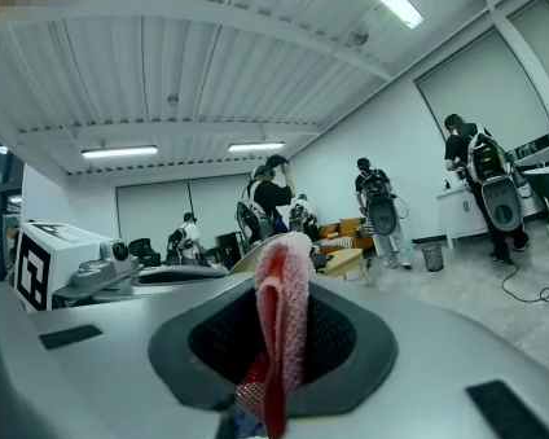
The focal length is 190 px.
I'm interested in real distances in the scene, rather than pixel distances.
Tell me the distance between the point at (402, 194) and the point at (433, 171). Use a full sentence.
A string stretched from the point at (402, 194) to the point at (433, 171) would measure 0.7 m.
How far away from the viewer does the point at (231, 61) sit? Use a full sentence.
The point at (231, 61) lies at roughly 1.8 m from the camera.
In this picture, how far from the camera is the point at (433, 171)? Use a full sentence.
The picture puts the point at (433, 171) at a depth of 2.5 m.
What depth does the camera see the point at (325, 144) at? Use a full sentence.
Looking through the camera, the point at (325, 144) is about 4.2 m away.
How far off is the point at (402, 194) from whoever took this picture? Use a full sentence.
Seen from the camera, the point at (402, 194) lies at a depth of 3.0 m.
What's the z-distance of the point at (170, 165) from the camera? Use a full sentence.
The camera sees the point at (170, 165) at a depth of 4.3 m.
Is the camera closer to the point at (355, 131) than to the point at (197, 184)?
yes
